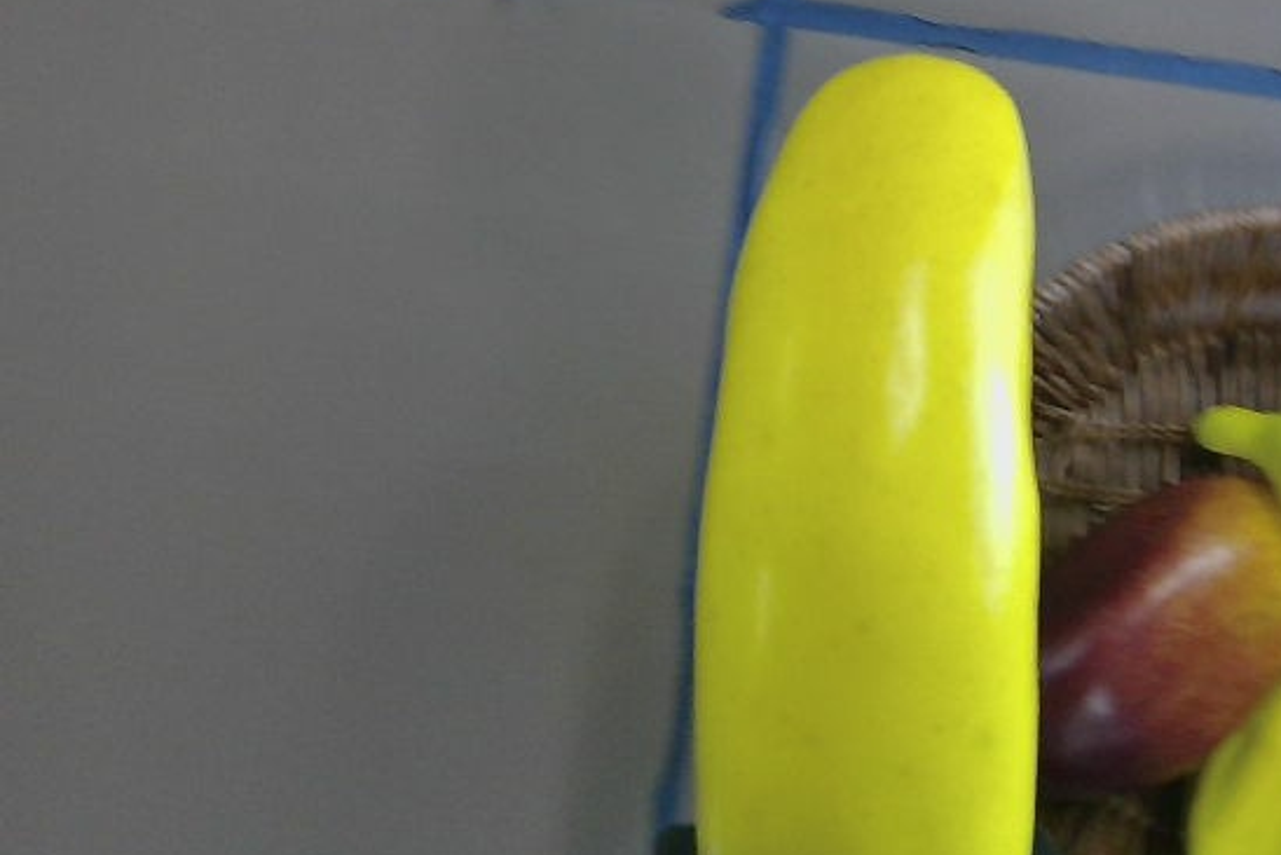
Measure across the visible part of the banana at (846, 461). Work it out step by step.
Real size ~ 4.1 cm
Opposite edges: (710, 460), (1031, 464)
Apparent size = sqrt((1031 - 710)**2 + (464 - 460)**2) = 321 px
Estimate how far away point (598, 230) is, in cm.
35.5
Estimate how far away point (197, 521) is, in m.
0.357
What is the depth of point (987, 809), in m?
0.122
